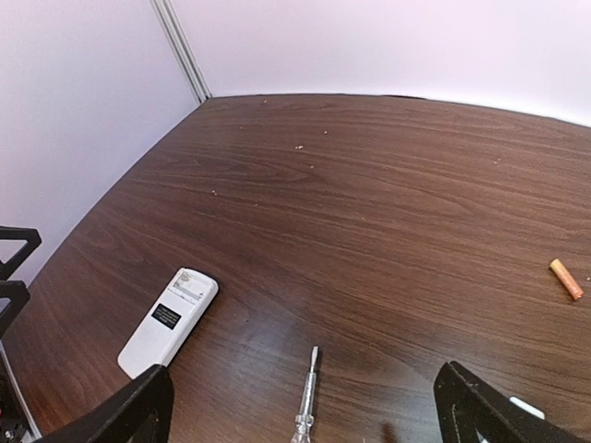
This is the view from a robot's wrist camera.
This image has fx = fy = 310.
Q: How much more distant from the viewpoint is the surface at (111, 176) than the surface at (36, 173)? (Unit: centimetres)
A: My estimate is 15.3 cm.
Q: How far into the scene is the surface at (367, 110), counting from the camera? (Unit: centimetres)
A: 48.6 cm, roughly.
Q: From where the camera stands, is the surface at (57, 221) or the surface at (508, 63) closer?
A: Closer: the surface at (508, 63)
